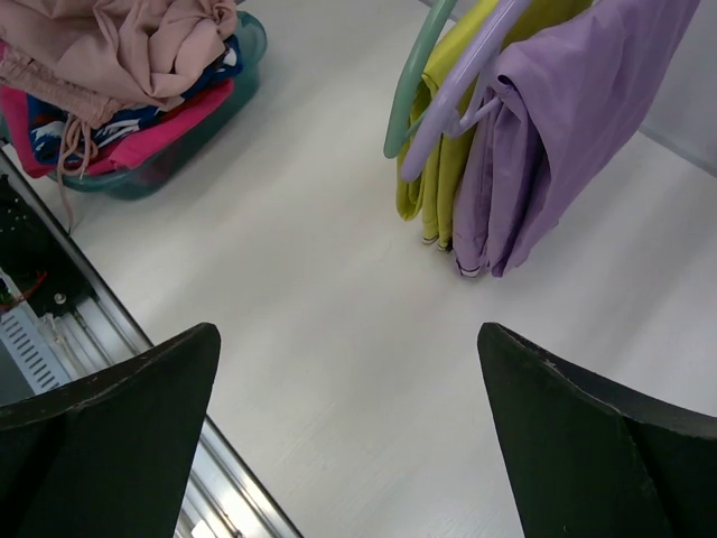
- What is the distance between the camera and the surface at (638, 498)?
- Approximately 6.7 centimetres.
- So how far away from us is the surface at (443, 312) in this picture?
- Somewhere near 53.8 centimetres.
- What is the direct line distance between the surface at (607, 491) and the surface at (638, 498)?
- I get 0.9 centimetres.
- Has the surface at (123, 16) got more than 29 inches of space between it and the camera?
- no
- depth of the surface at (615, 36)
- I'd estimate 28.8 centimetres.
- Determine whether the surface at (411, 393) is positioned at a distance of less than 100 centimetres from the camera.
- yes
